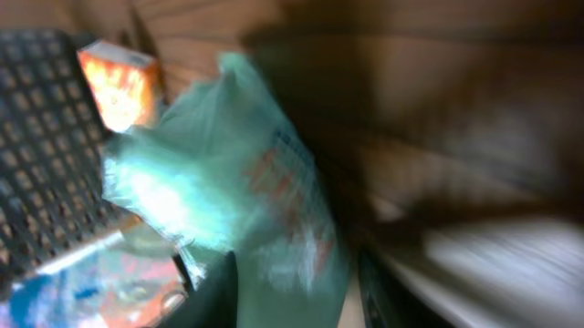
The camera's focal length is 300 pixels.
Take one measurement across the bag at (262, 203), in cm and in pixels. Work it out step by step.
True span: about 5.5 cm
Edges: (186, 262), (314, 164)
Span in the image = sqrt((314 - 186)^2 + (262 - 164)^2) = 161 px
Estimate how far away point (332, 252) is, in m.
0.099
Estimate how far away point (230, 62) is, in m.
0.117
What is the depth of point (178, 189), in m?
0.091
